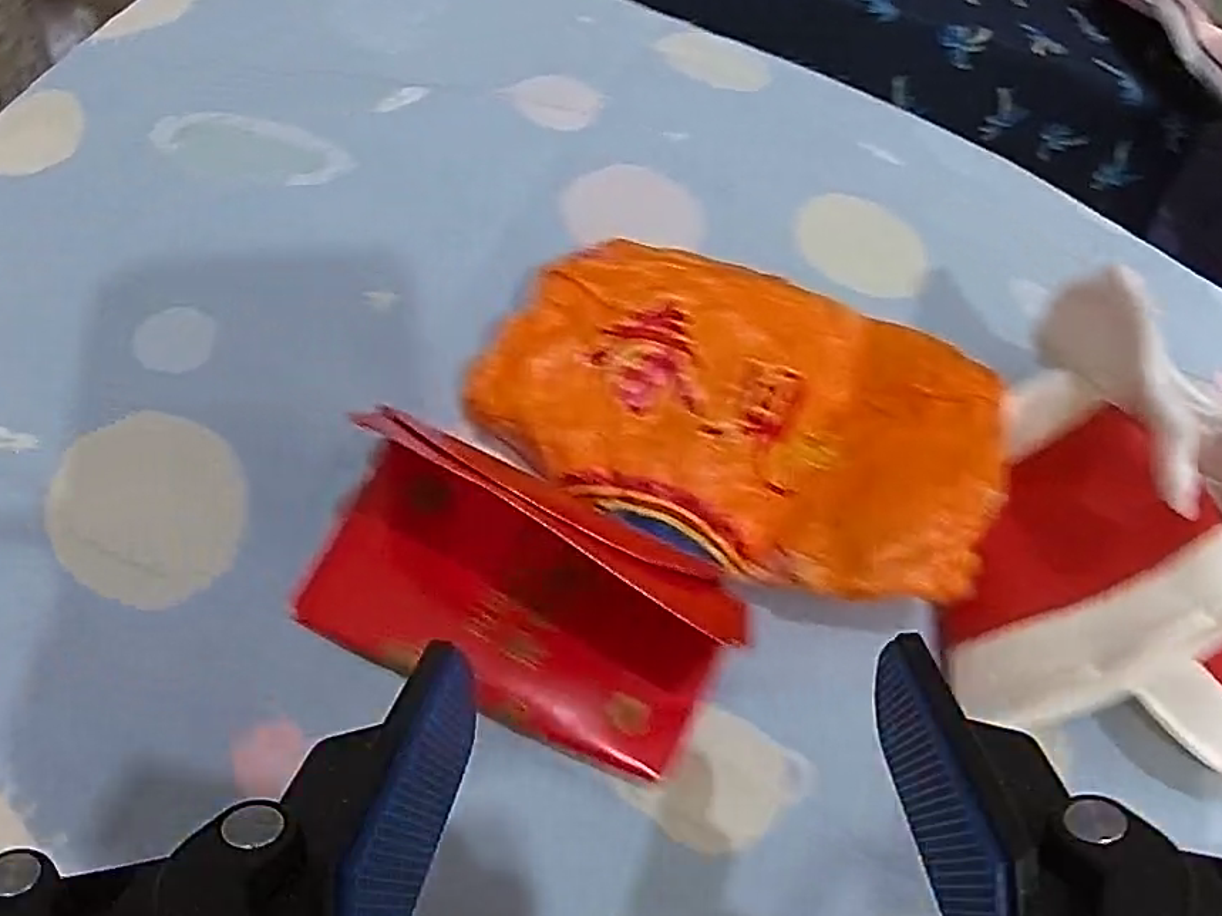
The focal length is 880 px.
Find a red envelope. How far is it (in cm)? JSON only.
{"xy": [592, 632], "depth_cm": 18.6}
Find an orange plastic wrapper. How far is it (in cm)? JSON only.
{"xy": [821, 445], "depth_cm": 22.3}
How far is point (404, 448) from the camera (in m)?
0.199
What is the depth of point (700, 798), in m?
0.181
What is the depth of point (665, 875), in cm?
16.9
